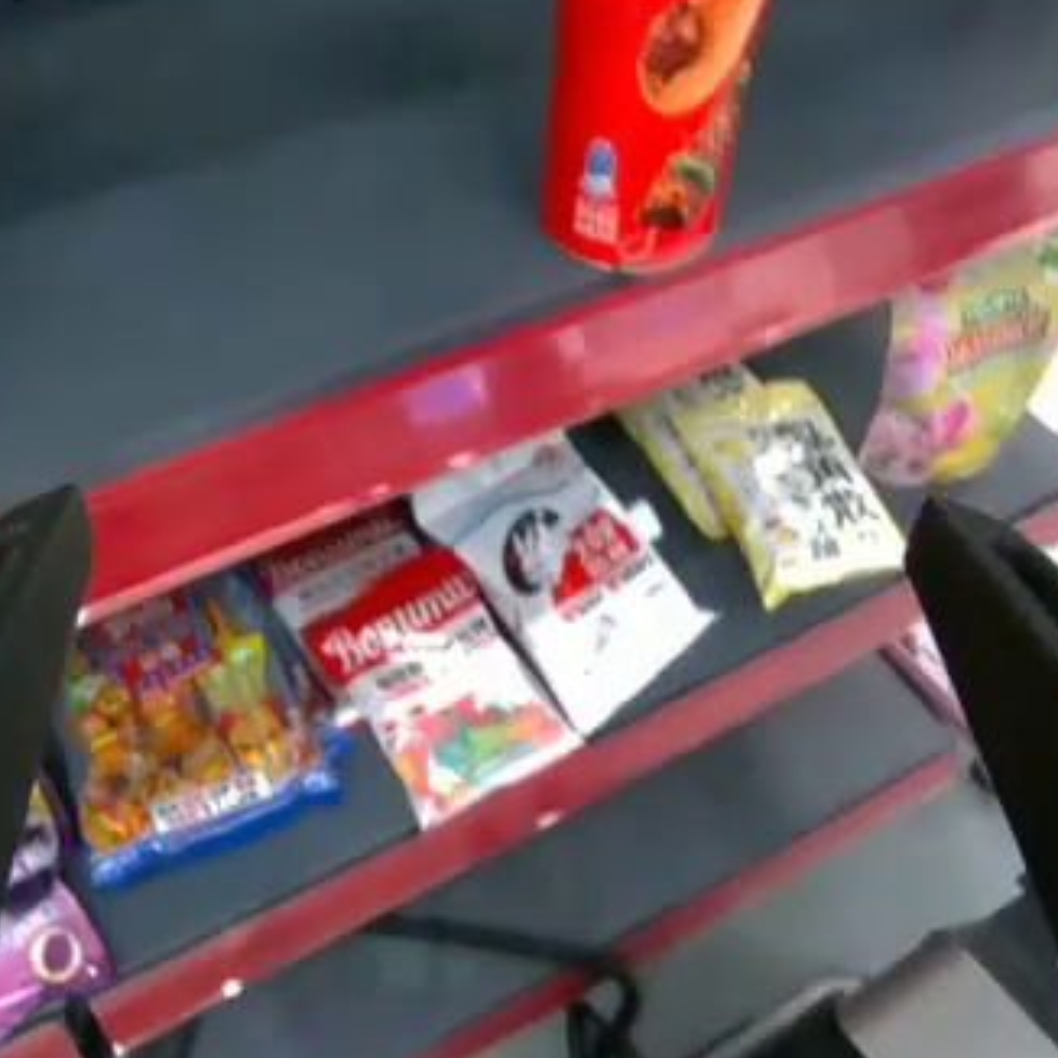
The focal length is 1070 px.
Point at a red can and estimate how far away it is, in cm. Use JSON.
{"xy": [657, 27], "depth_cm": 30.8}
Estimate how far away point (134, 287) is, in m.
0.382
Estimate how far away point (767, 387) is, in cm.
87.5
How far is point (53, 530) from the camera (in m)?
0.114
